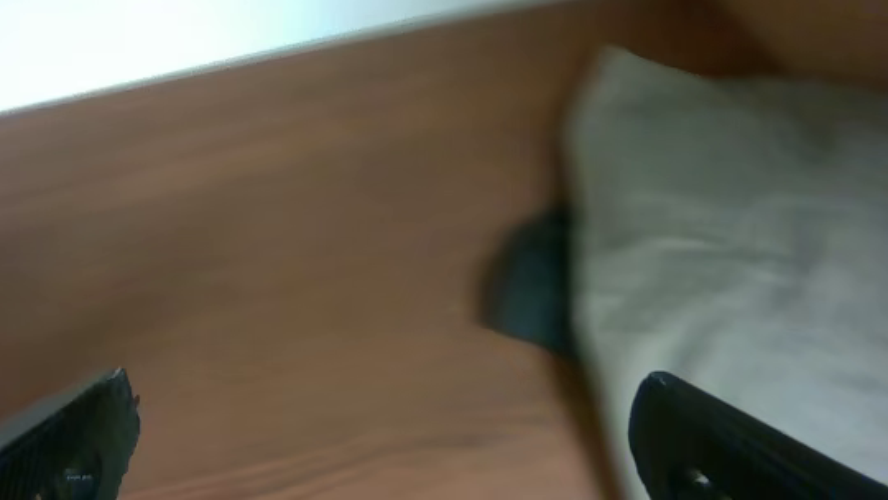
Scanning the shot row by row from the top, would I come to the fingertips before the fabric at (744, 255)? No.
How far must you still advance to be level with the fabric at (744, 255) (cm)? 27.7 centimetres.
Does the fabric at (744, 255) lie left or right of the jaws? I'd say right.
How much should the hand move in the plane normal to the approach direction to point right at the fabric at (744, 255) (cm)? Shift 27.0 centimetres to the right and 13.2 centimetres down.
